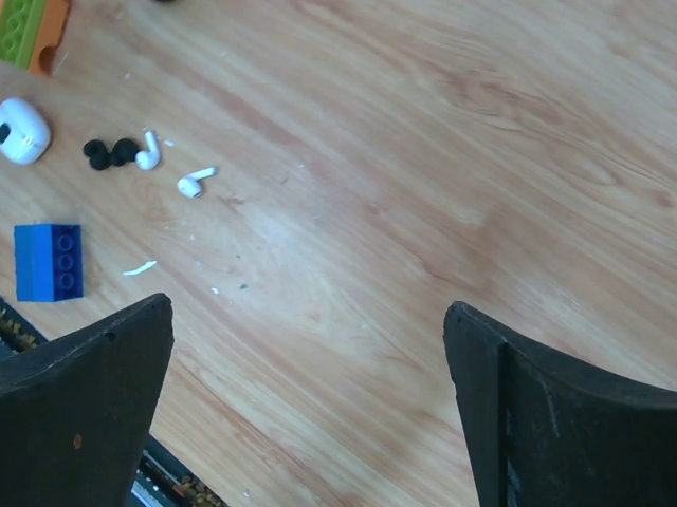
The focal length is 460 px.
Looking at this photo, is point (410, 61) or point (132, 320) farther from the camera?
point (410, 61)

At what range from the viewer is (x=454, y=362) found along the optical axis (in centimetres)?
13.4

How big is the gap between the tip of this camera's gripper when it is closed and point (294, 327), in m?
0.200

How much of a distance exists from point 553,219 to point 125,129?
0.338 meters

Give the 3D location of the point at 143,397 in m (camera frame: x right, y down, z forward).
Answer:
(-0.052, 0.039, 0.120)

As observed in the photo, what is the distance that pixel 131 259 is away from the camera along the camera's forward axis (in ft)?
1.233

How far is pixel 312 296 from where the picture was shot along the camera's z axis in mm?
340

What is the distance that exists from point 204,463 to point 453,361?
0.305 meters

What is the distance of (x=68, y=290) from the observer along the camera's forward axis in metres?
0.375

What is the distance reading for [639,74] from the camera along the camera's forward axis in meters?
0.286

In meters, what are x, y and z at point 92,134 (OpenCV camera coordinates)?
(-0.211, -0.102, 0.381)

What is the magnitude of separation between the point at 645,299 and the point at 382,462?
20.8 centimetres

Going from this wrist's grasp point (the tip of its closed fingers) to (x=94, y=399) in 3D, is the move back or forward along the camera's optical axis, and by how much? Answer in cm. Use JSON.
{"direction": "back", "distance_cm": 5.4}

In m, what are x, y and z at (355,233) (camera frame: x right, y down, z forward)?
(0.013, -0.014, 0.331)

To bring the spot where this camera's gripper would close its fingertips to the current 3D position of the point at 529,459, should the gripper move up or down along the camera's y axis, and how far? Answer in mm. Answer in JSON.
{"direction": "down", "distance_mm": 22}

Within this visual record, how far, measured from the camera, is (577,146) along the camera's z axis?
0.970 ft

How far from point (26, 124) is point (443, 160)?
1.124 feet

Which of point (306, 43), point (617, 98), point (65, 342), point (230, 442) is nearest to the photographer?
point (65, 342)

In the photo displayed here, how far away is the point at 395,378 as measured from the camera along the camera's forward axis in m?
0.328

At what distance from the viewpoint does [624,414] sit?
2.31 inches

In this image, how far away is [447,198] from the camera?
31.5cm

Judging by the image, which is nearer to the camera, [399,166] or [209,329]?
[399,166]

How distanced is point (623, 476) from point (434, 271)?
25.9 cm

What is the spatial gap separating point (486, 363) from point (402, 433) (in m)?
0.244

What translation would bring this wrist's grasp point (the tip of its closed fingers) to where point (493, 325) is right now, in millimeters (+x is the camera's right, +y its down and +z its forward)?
(49, 1, -35)

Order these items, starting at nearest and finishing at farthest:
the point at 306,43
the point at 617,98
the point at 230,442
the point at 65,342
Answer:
the point at 65,342, the point at 617,98, the point at 306,43, the point at 230,442
